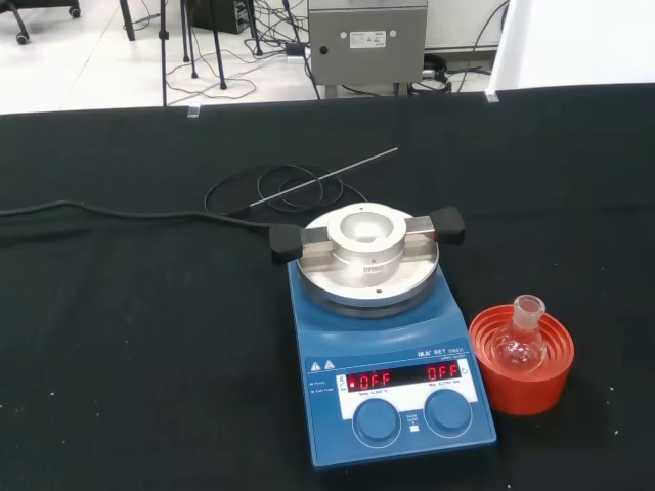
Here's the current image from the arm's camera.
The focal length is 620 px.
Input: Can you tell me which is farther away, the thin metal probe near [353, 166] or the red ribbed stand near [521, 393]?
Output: The thin metal probe is the farther one.
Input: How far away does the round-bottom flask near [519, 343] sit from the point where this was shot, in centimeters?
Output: It's roughly 57.4 cm from the lens.
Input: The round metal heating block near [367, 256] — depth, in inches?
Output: I'd say 22.9 in.
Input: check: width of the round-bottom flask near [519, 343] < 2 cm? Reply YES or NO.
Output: NO.
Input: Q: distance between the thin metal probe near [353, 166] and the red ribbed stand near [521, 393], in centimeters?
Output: Somewhere around 44.1 cm.
